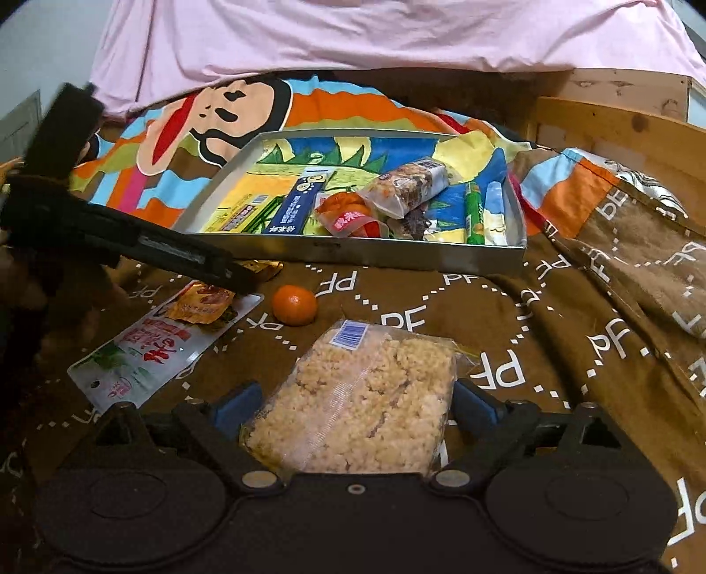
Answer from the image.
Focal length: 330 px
**To get the red-and-white packet at pixel (163, 348) more centred, should the arm rotate the camera a bit left? Answer in JSON.**
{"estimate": "yes"}

**If I'm facing the camera, should I look to my left or right of the red-and-white packet at pixel (163, 348) to find the small orange at pixel (294, 304)? Answer in JSON.**
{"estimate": "left"}

